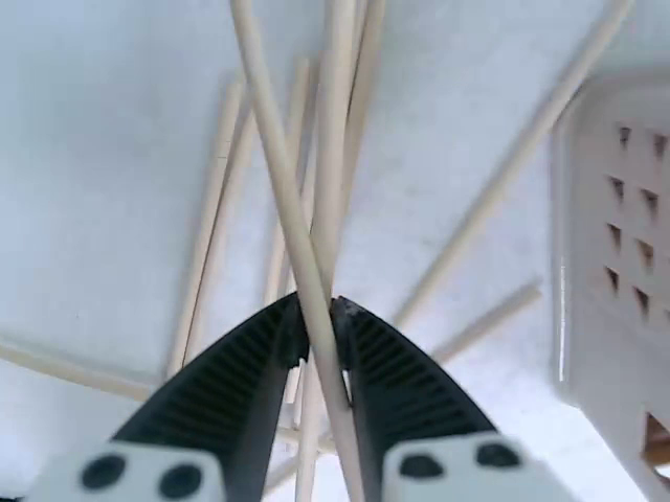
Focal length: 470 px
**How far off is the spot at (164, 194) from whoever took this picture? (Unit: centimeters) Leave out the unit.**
17.7

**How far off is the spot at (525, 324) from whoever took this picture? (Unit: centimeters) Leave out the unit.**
20.6

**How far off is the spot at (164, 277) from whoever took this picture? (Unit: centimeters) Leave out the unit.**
18.8

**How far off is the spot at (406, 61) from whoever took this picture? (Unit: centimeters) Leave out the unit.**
16.7

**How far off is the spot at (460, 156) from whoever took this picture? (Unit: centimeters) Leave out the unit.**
18.0

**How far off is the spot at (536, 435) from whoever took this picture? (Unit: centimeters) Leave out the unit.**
22.7

